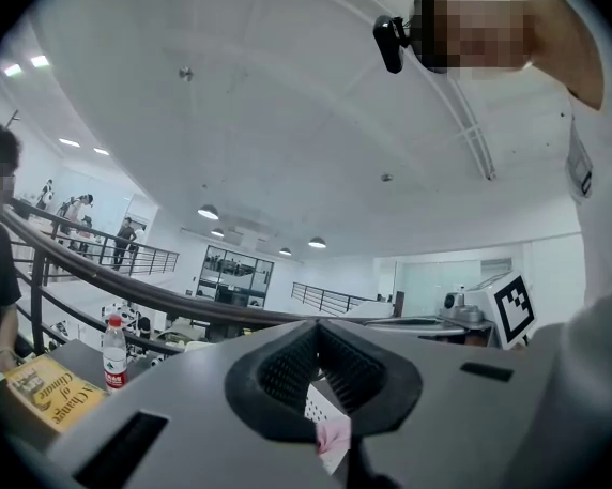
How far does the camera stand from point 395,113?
164.8 centimetres

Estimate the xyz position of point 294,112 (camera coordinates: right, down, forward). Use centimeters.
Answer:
(-18.0, -196.3, 198.8)

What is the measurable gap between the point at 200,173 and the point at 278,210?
2411 mm

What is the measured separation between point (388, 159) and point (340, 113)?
119.0cm

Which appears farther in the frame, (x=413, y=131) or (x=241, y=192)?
(x=241, y=192)

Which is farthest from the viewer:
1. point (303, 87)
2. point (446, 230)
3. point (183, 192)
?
point (183, 192)

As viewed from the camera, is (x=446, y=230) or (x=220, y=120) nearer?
(x=220, y=120)

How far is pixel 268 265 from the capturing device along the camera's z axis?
6.746 m

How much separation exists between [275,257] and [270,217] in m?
2.112

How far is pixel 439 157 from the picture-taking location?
2.035 metres

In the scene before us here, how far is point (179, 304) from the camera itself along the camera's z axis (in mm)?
478

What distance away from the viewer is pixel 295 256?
7143mm

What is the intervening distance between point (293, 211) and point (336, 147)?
2529 millimetres

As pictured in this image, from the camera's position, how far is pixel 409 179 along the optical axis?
106.46 inches

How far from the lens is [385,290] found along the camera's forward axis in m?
4.646

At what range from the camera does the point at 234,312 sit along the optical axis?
56.4cm

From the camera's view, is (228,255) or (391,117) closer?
(391,117)

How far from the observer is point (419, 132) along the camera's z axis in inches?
69.43

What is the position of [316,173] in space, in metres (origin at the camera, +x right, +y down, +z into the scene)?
(0.208, -1.475, 3.180)

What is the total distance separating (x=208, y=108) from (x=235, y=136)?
0.700 metres

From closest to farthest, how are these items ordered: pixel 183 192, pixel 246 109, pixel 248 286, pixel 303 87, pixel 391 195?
pixel 303 87 < pixel 246 109 < pixel 391 195 < pixel 183 192 < pixel 248 286

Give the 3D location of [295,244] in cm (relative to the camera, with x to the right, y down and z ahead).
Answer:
(-42.1, 0.3, 665.4)

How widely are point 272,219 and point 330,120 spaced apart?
3.929 m
